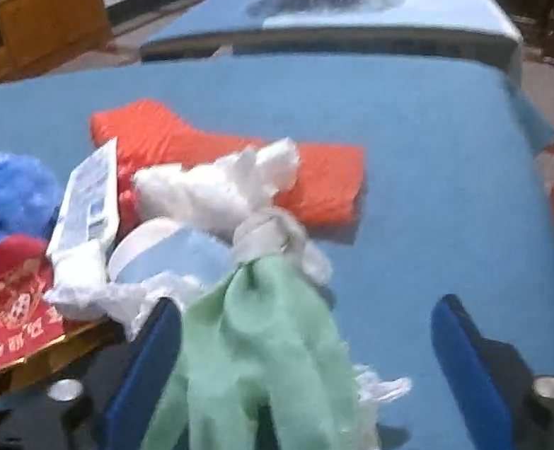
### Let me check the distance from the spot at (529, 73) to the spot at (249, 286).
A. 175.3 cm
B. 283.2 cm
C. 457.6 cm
A

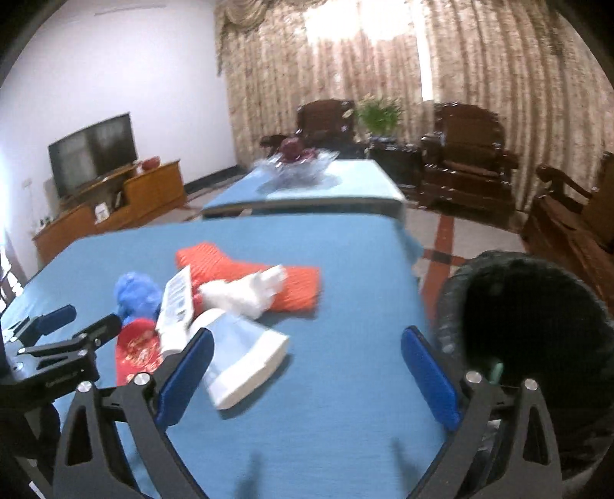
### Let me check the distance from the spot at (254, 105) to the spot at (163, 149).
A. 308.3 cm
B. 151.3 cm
B

